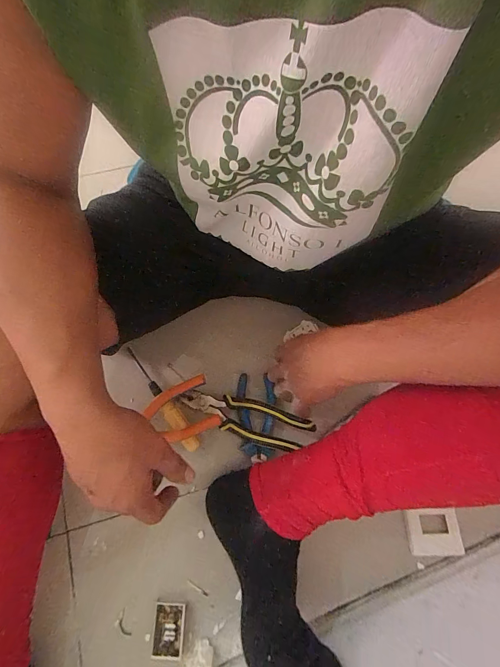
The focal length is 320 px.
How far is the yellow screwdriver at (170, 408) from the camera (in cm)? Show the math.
Opposite edges: (130, 348), (194, 451)
Real size across the view: about 18.4 cm
Size in the image = sqrt((194 - 130)^2 + (451 - 348)^2) = 121 px
Distance = focal length * real size / size in the image = 320 * 18.4 / 121 = 48.7 cm
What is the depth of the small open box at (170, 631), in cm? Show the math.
Opposite edges: (171, 602), (166, 660)
Real size across the view: about 7.1 cm
Size in the image = sqrt((171 - 166)^2 + (660 - 602)^2) = 58 px
Distance = focal length * real size / size in the image = 320 * 7.1 / 58 = 39.2 cm
